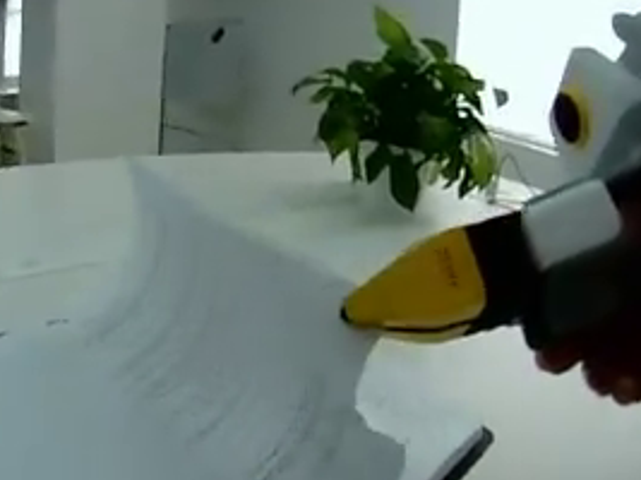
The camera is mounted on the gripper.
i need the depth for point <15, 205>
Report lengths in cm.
68.4

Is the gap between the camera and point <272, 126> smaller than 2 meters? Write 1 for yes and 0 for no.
0

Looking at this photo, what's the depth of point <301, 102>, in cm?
314.7

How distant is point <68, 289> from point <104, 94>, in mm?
2660

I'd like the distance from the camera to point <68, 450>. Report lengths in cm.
24.6

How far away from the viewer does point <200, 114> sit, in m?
3.697

